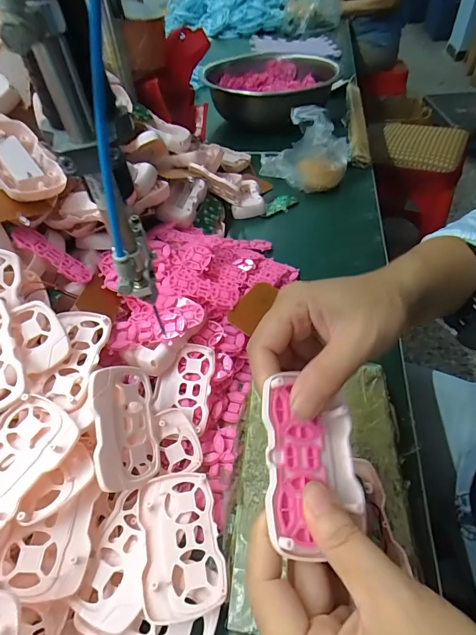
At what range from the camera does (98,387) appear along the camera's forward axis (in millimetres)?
266

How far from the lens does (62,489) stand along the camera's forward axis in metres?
0.24

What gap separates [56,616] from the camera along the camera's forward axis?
0.734 feet

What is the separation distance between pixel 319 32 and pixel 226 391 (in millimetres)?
1761

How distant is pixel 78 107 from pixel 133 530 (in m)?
0.26

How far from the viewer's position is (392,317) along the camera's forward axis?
0.21 m

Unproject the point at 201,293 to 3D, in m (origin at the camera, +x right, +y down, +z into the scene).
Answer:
(-0.039, -0.026, 0.387)

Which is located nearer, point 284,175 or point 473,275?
point 473,275

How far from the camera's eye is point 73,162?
163mm

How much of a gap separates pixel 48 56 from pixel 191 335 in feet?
0.83

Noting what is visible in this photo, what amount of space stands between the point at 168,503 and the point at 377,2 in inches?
84.41

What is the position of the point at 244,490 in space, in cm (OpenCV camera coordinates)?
(0.5, 13.0, 27.2)

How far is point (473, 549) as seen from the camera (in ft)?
1.06

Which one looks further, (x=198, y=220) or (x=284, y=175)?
(x=284, y=175)

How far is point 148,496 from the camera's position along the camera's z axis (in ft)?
0.89

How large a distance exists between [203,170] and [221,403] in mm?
342

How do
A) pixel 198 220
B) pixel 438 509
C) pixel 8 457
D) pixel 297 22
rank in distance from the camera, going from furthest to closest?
pixel 297 22
pixel 198 220
pixel 438 509
pixel 8 457

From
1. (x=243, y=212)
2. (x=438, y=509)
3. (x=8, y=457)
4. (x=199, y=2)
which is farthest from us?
(x=199, y=2)

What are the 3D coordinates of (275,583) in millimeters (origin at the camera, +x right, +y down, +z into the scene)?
(16, 112, 152)

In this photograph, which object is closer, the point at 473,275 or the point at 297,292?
the point at 297,292

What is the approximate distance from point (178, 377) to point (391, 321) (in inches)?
8.03

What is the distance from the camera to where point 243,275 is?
43.5 centimetres

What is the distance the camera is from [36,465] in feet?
0.78
